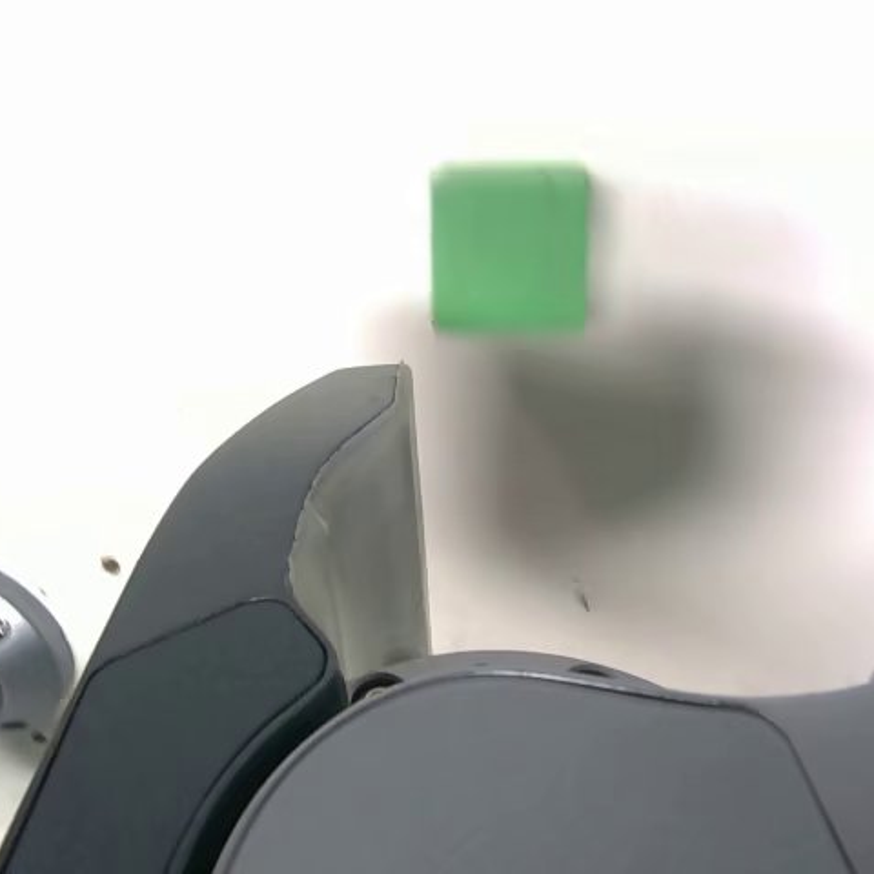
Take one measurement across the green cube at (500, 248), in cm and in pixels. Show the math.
Physical size ≈ 3.9 cm
Edges: (432, 248), (587, 248)
Size in the image = 587 - 432 = 155 px
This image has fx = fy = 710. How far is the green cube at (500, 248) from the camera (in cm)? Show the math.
Depth = focal length × physical size / size in the image = 710 × 3.9 / 155 = 17.9 cm
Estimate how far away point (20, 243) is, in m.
0.243
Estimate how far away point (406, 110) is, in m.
0.206
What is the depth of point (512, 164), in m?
0.209
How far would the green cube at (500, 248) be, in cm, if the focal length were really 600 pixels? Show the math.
Depth = focal length × physical size / size in the image = 600 × 3.9 / 155 = 15.1 cm
